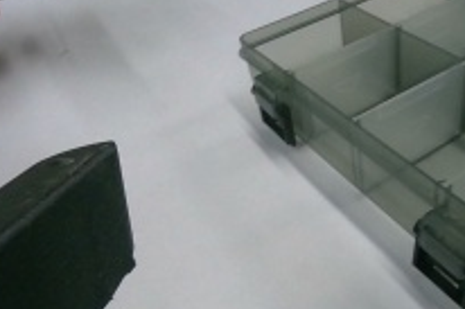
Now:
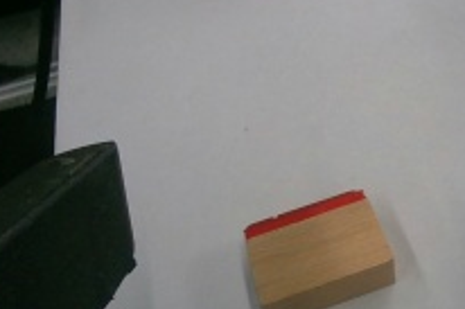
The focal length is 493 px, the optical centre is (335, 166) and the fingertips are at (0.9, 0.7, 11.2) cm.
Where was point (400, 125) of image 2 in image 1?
[153, 263]
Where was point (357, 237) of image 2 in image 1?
out of view
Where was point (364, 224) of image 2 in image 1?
out of view
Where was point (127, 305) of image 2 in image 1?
out of view
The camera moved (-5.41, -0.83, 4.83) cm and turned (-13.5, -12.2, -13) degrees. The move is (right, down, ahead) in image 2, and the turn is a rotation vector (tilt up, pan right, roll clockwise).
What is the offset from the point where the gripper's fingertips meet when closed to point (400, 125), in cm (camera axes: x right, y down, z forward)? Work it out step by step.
Match in image 1: (153, 263)
Lens distortion: small
With the camera's turn undone = (153, 263) rotated by (13.5, 12.2, 13) degrees = (263, 115)
Shift in x = 263 - 400 = -137 px
Pixels from centre = 263 - 335 = -72 px
Depth = (focal length * move right - pixels from centre * move ahead) / shift = (493 * (-5.41) - (-72) * 4.83) / (-137) = (-2667.13 - (-347.76)) / (-137) = -2319.37 / (-137) = 16.9 cm
Right of the camera = (x - centre x) * depth / focal length = (400 - 335) * 16.9 / 493 = 2.2 cm
Down from the camera = (y - centre y) * depth / focal length = (125 - 166) * 16.9 / 493 = -1.4 cm
Offset = (right, down, depth) - fingertips = (2.2, -1.4, 16.9) - (0.9, 0.7, 11.2) = (1.3, -2.1, 5.7) cm
Between the fingers? no
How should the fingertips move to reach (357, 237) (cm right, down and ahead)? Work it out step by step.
Match in image 1: out of view, so can't triangulate
Estimated depth: about 12.8 cm
Right of the camera = (x - centre x) * depth / focal length = (357 - 335) * 12.8 / 493 = 0.6 cm
Down from the camera = (y - centre y) * depth / focal length = (237 - 166) * 12.8 / 493 = 1.8 cm
Offset = (right, down, depth) - fingertips = (0.6, 1.8, 12.8) - (0.9, 0.7, 11.2) = (-0.3, 1.1, 1.6) cm
Between the fingers? maybe
